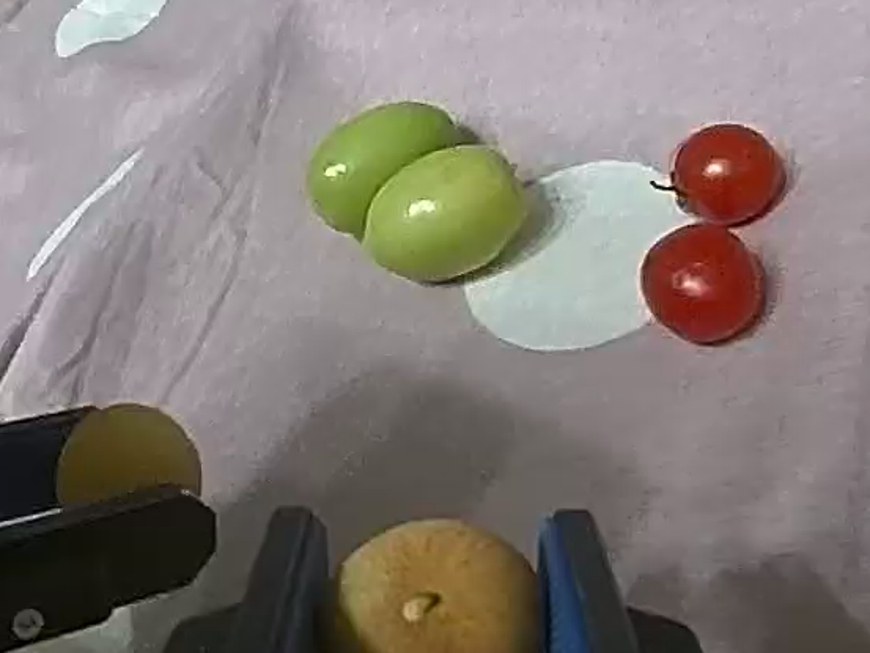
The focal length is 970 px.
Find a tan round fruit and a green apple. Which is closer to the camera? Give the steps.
Tan round fruit: at (431, 642), depth ~ 10.2 cm
Green apple: at (449, 216), depth ~ 26.2 cm
Comparison: 10.2 < 26.2
Closer: tan round fruit
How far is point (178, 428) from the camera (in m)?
0.166
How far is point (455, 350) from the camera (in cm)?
26.3
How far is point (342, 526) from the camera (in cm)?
23.4
